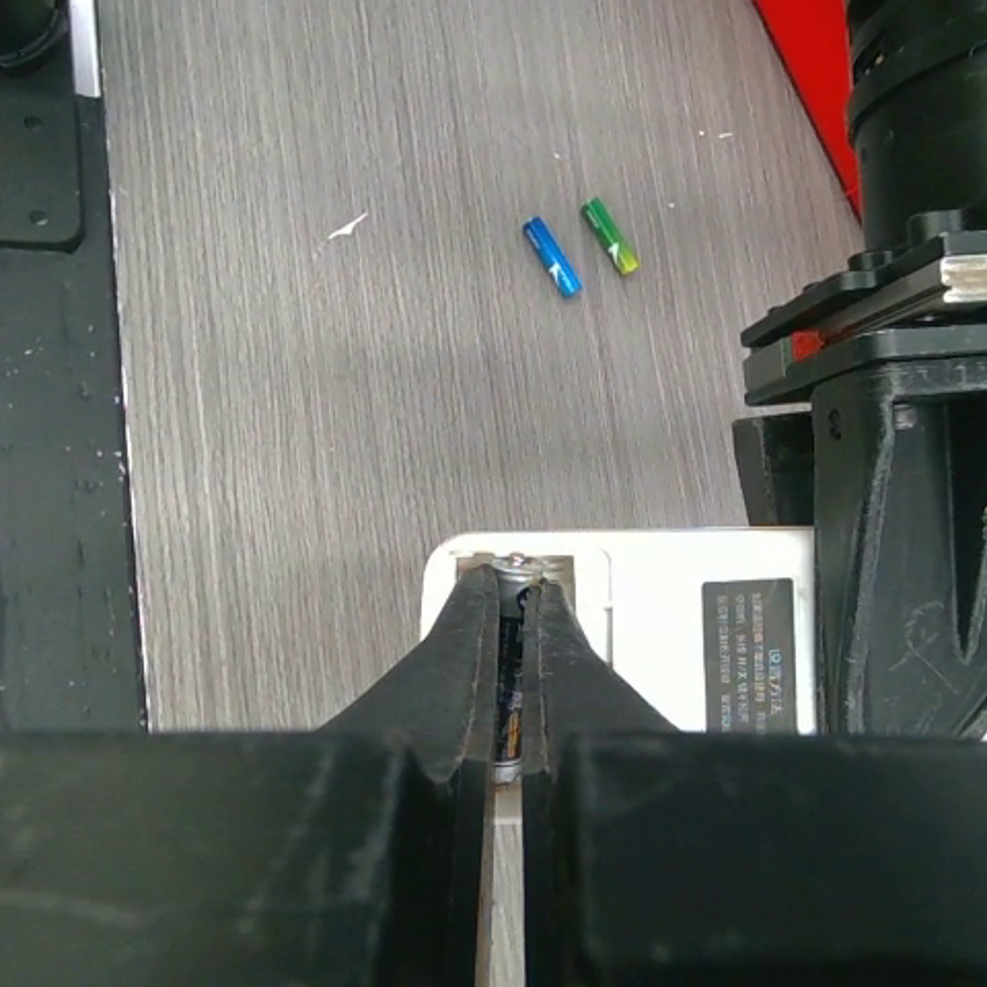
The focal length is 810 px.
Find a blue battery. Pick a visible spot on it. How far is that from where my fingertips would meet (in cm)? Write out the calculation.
Where the fingertips would meet: at (512, 590), depth: about 14.9 cm
Blue battery: at (539, 237), depth: about 40.5 cm
Ahead = object depth - fingertip depth = 40.5 - 14.9 = 25.6 cm
Right of the fingertips: about 0.9 cm
Down from the fingertips: about -14.6 cm
Distance = sqrt(ahead^2 + right^2 + down^2) = sqrt(25.6^2 + 0.9^2 + (-14.6)^2) = 29.5 cm
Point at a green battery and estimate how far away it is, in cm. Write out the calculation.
Location: (617, 247)
Opposite edges: (589, 203), (633, 272)
Size in pixels = sqrt((633 - 589)^2 + (272 - 203)^2) = 82 px
Physical size: about 4.3 cm
Depth = focal length * physical size / size in pixels = 810 * 4.3 / 82 = 42.5 cm
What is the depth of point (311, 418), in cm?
35.7
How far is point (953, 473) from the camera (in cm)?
13.5
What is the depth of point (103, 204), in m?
0.334
